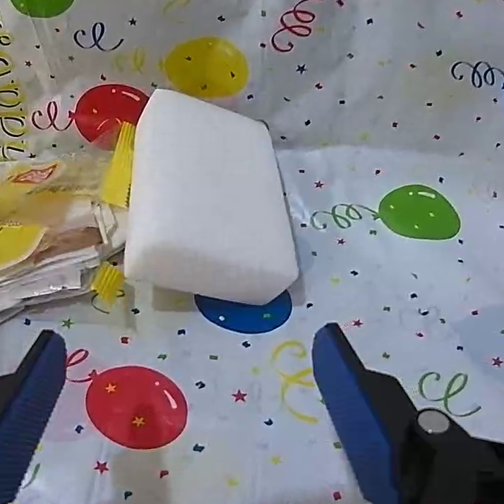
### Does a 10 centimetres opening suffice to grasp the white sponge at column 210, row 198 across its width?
yes

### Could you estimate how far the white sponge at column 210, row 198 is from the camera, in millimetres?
191 millimetres

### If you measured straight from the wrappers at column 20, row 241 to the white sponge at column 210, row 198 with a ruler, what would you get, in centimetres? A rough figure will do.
9 centimetres

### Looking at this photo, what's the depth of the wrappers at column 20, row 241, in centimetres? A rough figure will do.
20 centimetres

